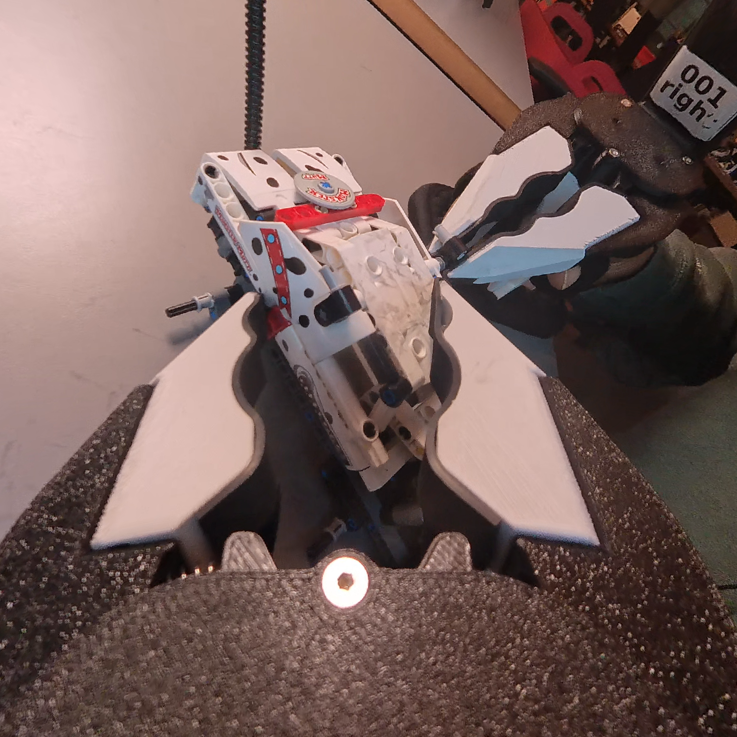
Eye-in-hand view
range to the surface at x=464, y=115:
48.9 centimeters
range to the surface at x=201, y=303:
16.7 centimeters
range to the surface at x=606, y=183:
19.6 centimeters
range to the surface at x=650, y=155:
19.1 centimeters
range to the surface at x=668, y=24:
411.7 centimeters
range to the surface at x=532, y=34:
86.0 centimeters
